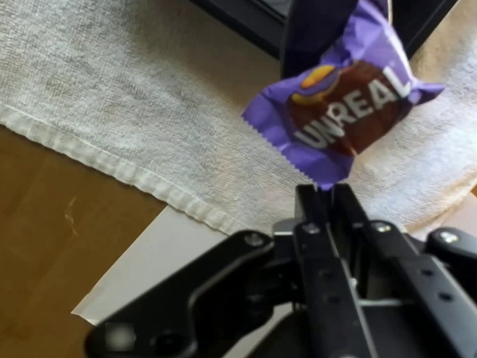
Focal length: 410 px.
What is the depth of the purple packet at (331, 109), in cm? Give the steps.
Real span ≈ 5.3 cm
Edge pixels: (284, 155), (400, 43)
Span in pixels = sqrt((400 - 284)^2 + (155 - 43)^2) = 161 px
Depth = focal length * real span / span in pixels = 410 * 5.3 / 161 = 13.5 cm
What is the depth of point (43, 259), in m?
0.311
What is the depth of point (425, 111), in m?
0.256
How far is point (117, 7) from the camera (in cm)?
23.5
